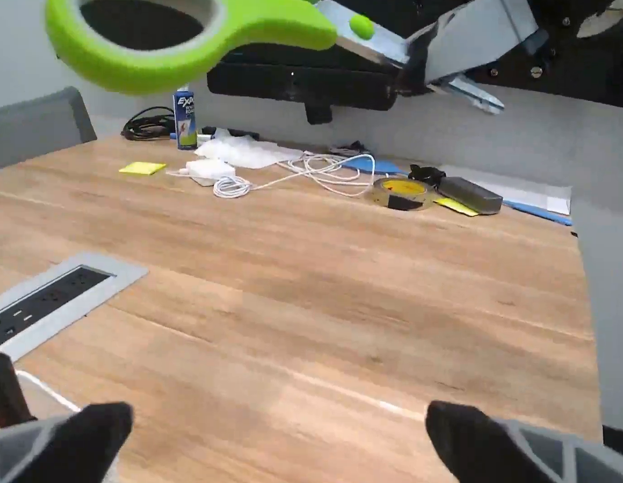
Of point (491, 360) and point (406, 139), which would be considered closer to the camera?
point (491, 360)

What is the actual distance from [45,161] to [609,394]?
160.4 centimetres

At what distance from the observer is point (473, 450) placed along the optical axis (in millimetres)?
90

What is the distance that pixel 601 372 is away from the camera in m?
1.142

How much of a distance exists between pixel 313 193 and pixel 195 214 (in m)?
0.236

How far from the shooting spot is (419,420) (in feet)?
1.149

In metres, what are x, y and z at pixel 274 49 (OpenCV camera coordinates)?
(-0.079, -0.441, 1.020)

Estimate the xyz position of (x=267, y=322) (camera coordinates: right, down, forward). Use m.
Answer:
(-0.045, 0.083, 0.460)

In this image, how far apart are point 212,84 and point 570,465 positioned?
1155 mm

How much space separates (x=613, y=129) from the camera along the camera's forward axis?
3.068 ft

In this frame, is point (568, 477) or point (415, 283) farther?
point (415, 283)

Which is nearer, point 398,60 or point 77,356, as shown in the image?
point 398,60

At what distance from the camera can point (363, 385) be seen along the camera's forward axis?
38.3cm

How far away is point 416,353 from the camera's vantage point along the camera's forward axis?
429 mm

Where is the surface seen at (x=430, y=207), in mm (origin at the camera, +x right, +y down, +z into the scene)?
(219, -66, 817)

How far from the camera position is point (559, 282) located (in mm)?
589

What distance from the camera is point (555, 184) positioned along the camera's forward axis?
102.4 centimetres

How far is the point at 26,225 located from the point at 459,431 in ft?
2.430

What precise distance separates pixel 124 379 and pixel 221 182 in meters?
0.542

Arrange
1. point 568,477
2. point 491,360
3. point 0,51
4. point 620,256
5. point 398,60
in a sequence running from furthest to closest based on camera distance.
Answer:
point 0,51 → point 620,256 → point 491,360 → point 398,60 → point 568,477

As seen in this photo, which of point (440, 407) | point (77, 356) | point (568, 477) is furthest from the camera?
point (77, 356)

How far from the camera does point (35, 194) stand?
0.780 m

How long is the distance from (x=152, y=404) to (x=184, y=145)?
2.901 feet
